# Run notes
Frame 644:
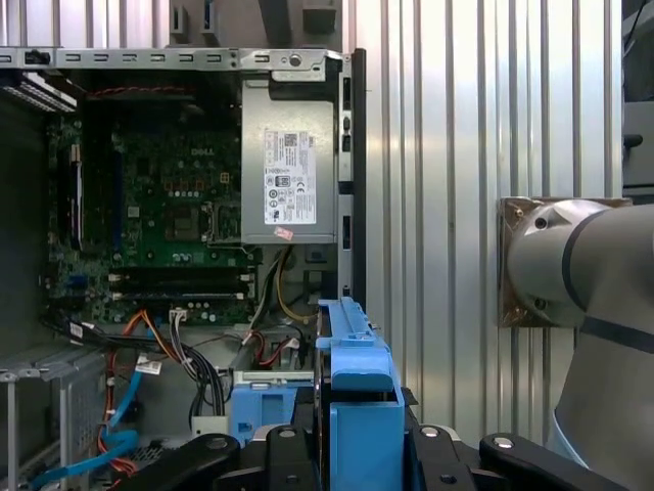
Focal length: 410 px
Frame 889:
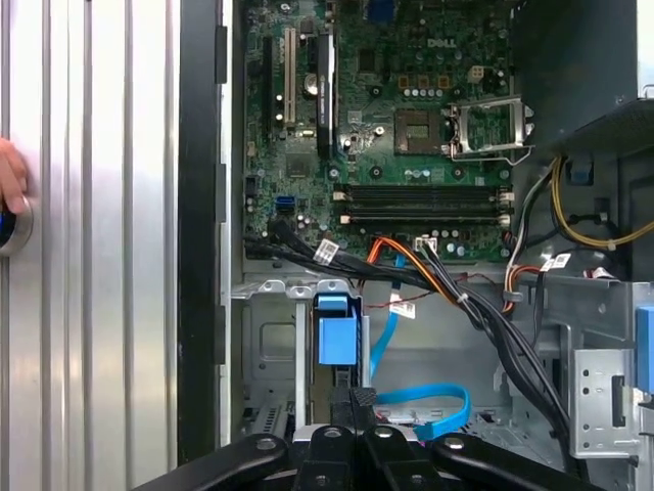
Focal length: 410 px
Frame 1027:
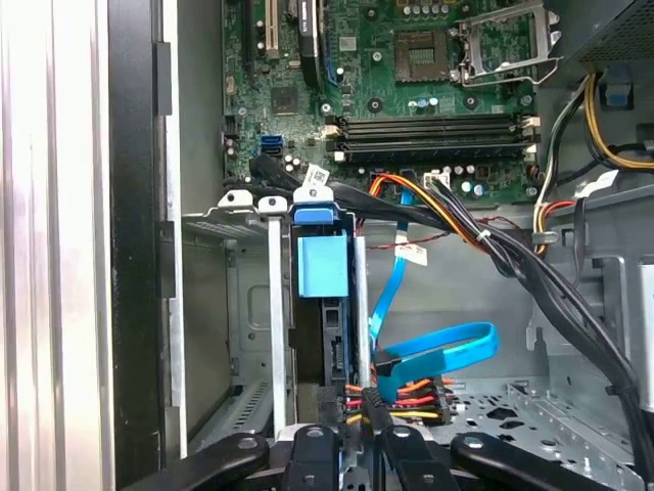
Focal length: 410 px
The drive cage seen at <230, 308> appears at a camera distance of thirty-three centimetres.
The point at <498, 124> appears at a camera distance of thirty-one centimetres.
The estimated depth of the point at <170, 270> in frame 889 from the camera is thirty-nine centimetres.
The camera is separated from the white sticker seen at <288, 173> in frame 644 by thirty-four centimetres.
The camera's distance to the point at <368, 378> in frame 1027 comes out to eighteen centimetres.
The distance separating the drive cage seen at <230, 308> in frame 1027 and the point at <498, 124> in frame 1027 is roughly twenty-five centimetres.
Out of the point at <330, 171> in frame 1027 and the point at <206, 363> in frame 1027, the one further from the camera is the point at <330, 171> in frame 1027.
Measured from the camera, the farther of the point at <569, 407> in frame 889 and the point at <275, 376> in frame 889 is the point at <275, 376> in frame 889.
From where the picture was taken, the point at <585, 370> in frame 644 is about thirty-five centimetres away.
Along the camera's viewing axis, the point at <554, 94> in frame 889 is thirty-one centimetres out.
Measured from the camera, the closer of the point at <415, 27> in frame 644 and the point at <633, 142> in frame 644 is the point at <415, 27> in frame 644.
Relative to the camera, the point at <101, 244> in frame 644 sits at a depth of forty-four centimetres.
